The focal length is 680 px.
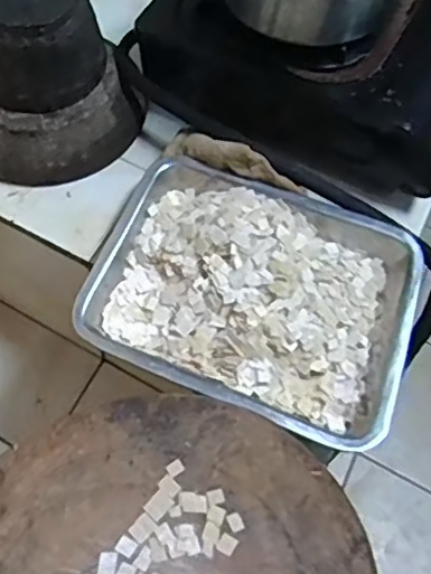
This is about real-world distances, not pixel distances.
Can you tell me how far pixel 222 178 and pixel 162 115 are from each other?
0.126 metres

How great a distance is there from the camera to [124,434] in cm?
59.3

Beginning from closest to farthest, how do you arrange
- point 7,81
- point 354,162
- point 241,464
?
point 241,464 → point 7,81 → point 354,162

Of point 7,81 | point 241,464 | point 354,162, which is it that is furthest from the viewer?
point 354,162

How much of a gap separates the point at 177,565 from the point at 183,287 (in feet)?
0.813

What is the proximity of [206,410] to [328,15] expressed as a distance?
0.403 meters

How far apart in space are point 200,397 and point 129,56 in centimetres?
43.3

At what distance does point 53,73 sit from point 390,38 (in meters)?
0.366

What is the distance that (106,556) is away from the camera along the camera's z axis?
55.0cm

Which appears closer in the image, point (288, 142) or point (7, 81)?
point (7, 81)

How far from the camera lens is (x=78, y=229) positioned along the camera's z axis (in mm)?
747

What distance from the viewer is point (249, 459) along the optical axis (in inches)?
23.38

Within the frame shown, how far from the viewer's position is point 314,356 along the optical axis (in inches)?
25.94

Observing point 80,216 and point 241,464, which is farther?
point 80,216

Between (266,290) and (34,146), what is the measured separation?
30.4 centimetres

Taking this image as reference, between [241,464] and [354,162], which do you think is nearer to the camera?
[241,464]

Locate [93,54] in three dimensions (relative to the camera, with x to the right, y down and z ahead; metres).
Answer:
(-0.137, -0.262, 0.725)

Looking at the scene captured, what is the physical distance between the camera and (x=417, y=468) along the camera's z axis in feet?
4.667

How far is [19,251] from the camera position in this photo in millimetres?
809

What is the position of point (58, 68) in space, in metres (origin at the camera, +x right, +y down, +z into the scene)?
(-0.167, -0.233, 0.686)

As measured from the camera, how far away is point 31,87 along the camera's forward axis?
0.700 metres

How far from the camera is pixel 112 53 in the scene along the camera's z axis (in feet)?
2.562

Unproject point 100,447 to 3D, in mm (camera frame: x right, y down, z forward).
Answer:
(-98, 131, 585)
